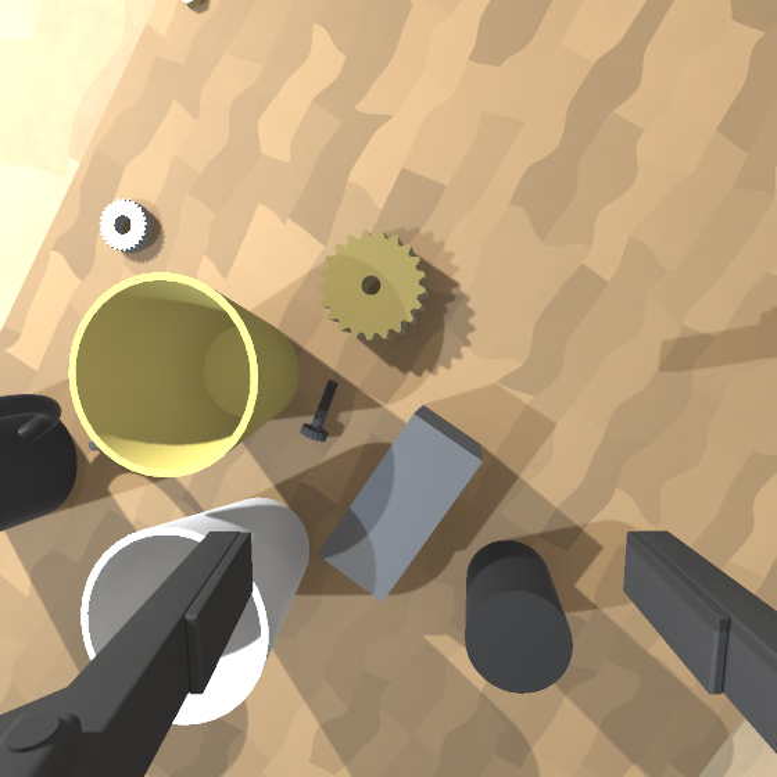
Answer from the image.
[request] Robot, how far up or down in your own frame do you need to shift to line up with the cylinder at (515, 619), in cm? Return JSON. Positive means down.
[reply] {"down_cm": 7.1}
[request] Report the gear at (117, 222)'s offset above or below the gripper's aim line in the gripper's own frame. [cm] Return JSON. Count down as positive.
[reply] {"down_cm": -10.0}
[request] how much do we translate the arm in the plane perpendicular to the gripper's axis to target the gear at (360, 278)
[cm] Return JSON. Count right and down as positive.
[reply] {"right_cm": -2.5, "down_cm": -6.8}
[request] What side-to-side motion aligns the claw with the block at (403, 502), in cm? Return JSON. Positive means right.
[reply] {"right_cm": -0.4}
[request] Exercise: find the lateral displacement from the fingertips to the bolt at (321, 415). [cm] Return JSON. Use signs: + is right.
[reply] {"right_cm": -4.6}
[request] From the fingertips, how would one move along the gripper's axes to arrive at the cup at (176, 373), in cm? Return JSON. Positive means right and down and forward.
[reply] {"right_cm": -11.8, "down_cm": -2.0, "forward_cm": 16.2}
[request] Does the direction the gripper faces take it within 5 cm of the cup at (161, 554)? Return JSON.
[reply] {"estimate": false}
